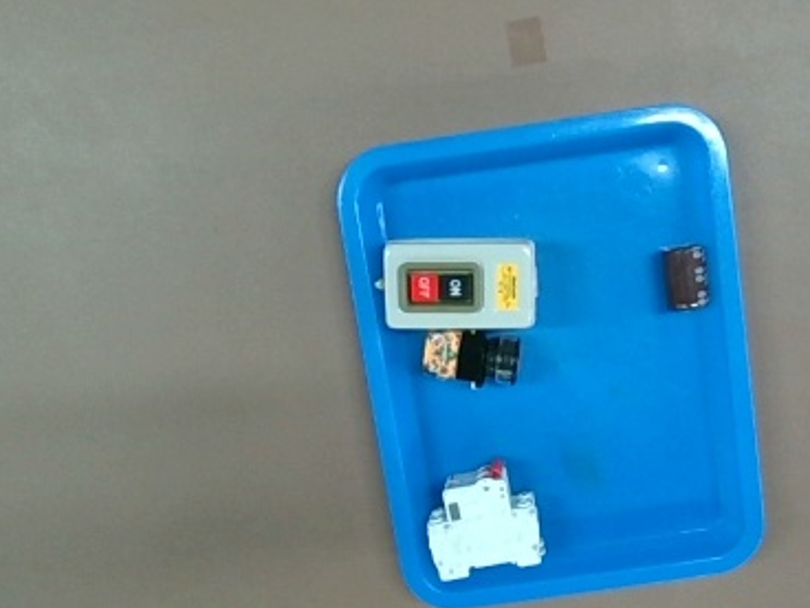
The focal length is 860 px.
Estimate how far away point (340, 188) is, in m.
0.573
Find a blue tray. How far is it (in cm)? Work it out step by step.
Pixel: (628, 421)
Endpoints: (524, 127), (590, 589)
Size in the image = sqrt((590 - 524)**2 + (589 - 127)**2) = 467 px
Physical size ~ 32.8 cm
Depth = focal length * physical size / size in the image = 860 * 32.8 / 467 = 60.4 cm
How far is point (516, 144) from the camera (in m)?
0.572
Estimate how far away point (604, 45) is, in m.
0.583
